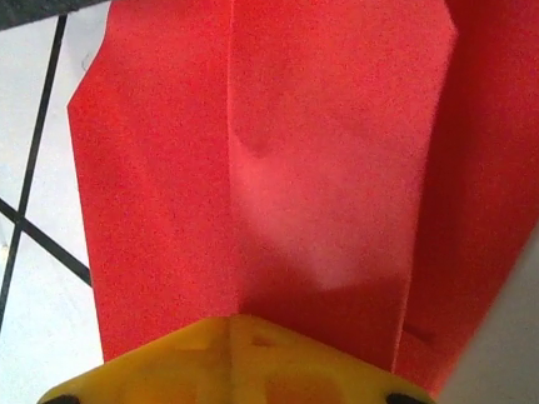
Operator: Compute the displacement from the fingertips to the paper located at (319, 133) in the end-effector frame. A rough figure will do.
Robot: 1 centimetre to the right; 4 centimetres up; 0 centimetres forward.
